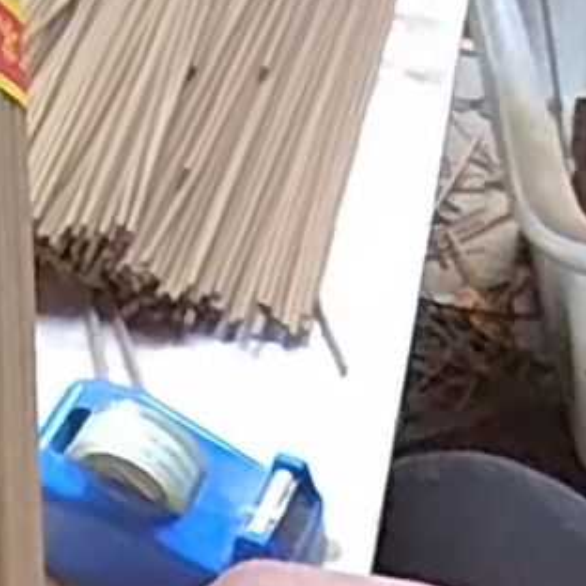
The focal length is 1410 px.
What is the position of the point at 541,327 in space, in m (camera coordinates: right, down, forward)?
(0.186, 0.026, 1.081)

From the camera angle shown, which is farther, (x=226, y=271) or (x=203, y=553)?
(x=226, y=271)

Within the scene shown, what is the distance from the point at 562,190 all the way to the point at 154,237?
1.002 feet

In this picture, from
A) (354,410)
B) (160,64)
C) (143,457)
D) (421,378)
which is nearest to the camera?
(143,457)

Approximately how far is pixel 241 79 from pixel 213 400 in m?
0.169

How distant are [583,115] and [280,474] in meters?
0.710

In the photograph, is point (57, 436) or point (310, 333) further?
point (310, 333)

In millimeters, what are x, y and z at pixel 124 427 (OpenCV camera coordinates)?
(-56, 45, 466)

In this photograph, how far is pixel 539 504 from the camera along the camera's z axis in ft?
1.845

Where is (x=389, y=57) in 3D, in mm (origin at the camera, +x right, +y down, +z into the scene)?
(48, -118, 709)

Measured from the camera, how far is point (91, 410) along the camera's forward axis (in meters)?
0.487

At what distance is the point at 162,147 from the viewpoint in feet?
2.013

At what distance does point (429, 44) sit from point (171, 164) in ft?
0.512

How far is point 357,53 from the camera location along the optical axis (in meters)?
0.695

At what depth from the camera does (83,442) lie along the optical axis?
466 mm

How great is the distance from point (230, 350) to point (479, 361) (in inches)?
21.45

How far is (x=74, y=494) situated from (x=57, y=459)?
0.015 metres

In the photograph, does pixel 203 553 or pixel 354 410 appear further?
pixel 354 410

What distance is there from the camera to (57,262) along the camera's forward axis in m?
0.587

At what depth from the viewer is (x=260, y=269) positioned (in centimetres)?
58.2

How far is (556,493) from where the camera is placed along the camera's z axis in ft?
1.874

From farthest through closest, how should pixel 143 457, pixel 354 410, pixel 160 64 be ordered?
1. pixel 160 64
2. pixel 354 410
3. pixel 143 457

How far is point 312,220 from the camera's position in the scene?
0.612 metres
